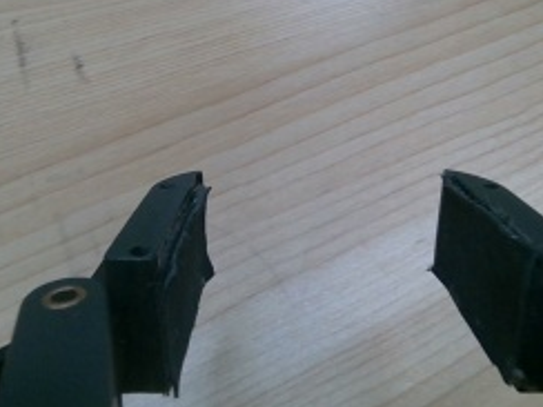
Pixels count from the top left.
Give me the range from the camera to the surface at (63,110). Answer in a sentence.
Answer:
I'd estimate 18.0 cm.
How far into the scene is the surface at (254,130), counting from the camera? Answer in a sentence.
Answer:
It's 17.7 cm away.
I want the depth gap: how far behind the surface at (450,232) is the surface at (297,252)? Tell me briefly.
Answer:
Estimated 5.9 cm.
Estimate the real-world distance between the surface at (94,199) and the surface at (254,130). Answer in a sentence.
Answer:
The distance is about 6.1 cm.
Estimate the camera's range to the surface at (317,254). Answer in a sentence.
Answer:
It's about 15.5 cm away.
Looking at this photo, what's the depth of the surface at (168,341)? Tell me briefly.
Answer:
About 7.5 cm.
